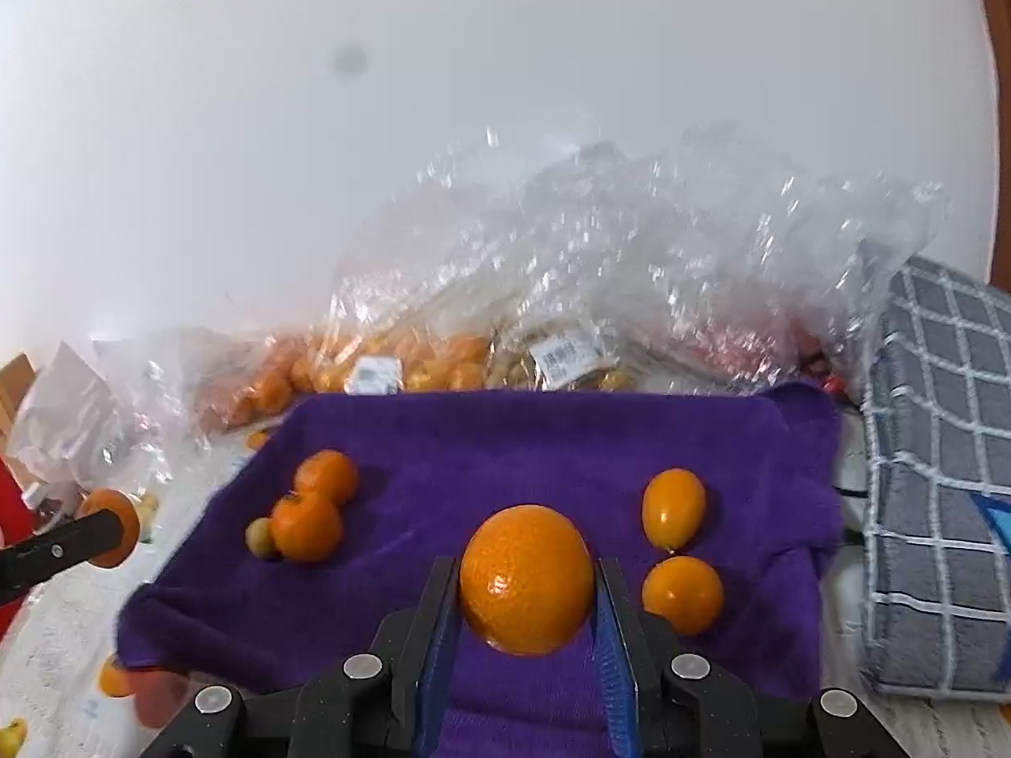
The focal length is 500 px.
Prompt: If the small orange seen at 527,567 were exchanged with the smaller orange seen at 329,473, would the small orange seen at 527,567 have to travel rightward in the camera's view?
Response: No.

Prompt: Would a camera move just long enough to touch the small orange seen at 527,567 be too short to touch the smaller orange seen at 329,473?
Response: Yes.

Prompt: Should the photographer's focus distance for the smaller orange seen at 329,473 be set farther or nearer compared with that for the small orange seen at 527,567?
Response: Farther.

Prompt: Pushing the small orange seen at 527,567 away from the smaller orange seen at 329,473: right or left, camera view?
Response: Right.

